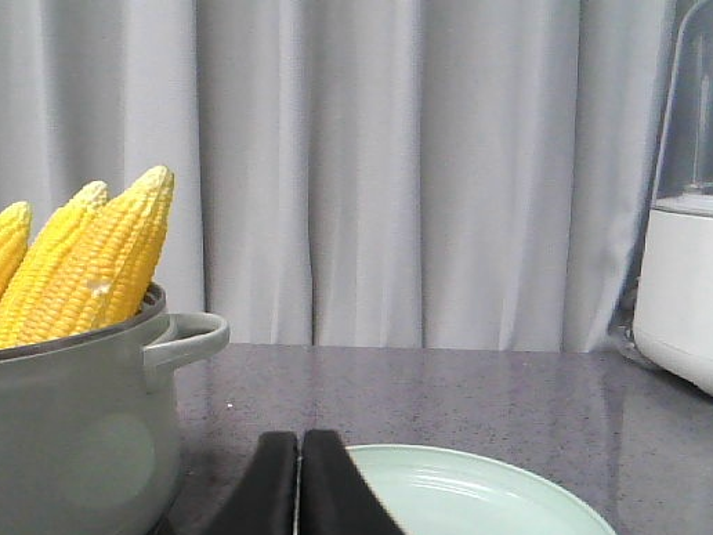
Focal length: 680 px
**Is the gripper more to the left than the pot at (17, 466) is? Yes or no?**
no

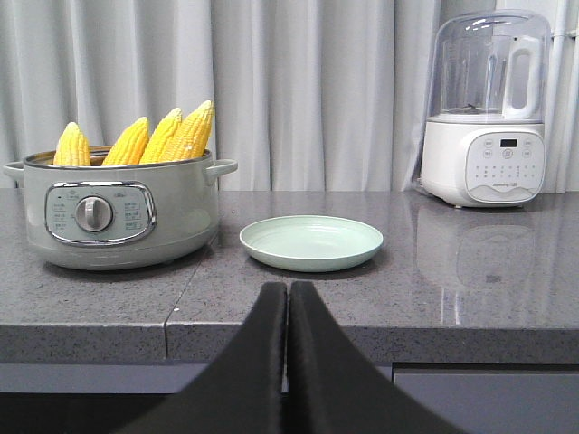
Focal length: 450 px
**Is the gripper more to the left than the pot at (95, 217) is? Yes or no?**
no

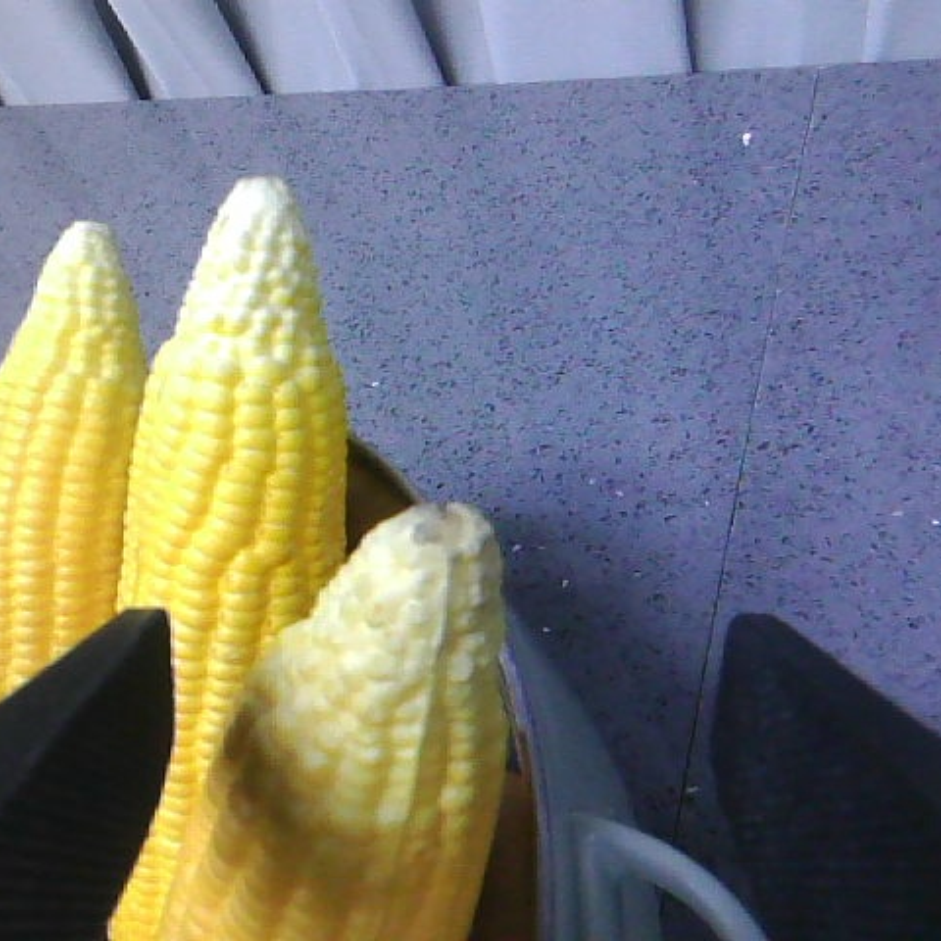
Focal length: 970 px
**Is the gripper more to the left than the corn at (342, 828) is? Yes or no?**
no

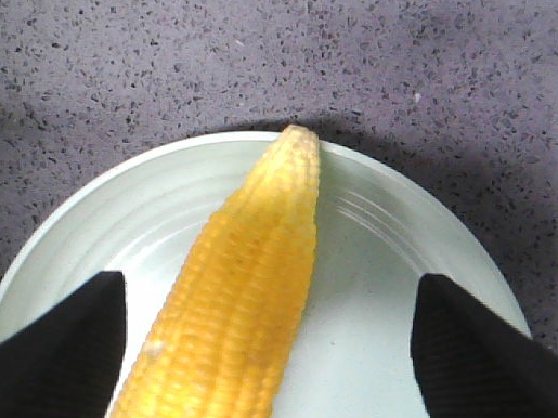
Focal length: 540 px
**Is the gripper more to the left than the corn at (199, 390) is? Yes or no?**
no

